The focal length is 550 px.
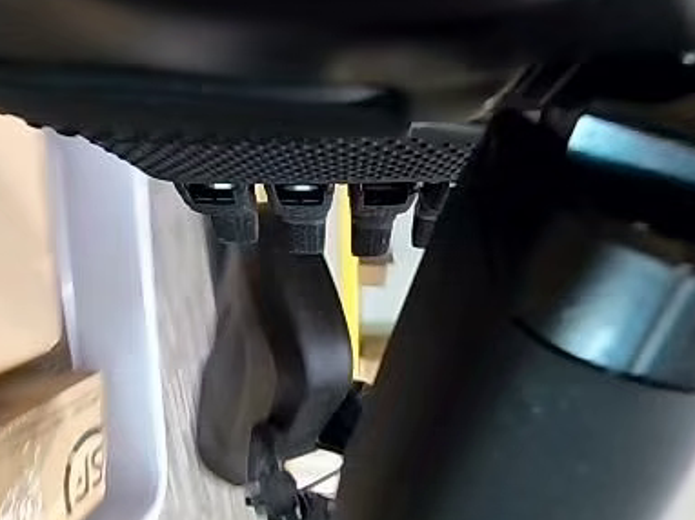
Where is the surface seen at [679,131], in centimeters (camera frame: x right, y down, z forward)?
(3.7, -1.4, 6.4)

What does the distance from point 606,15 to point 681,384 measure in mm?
43

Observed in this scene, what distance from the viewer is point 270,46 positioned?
6.4 centimetres

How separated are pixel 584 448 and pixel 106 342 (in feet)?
1.959

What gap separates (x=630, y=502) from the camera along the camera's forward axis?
73 millimetres

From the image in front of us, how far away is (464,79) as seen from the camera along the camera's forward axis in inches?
2.58

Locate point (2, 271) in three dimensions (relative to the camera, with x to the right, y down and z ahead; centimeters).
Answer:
(-28.5, 1.1, 44.7)

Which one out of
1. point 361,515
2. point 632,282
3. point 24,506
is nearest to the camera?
point 632,282

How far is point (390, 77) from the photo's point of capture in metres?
0.066

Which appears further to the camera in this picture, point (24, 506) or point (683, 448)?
point (24, 506)

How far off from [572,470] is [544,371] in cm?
1.6

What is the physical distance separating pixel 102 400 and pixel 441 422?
541mm

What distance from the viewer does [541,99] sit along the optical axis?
0.217ft

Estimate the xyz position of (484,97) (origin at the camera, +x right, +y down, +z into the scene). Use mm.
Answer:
(16, -19, 67)

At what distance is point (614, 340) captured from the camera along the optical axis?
0.210ft

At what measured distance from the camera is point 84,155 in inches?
21.79

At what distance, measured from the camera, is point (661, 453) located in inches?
2.75

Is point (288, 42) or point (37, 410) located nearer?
point (288, 42)

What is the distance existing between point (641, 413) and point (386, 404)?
34mm

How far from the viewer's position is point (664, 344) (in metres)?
0.063

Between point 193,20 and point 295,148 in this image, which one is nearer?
point 193,20

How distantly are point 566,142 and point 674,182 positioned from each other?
0.014 metres

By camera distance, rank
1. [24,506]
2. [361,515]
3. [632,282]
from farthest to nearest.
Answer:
[24,506] → [361,515] → [632,282]
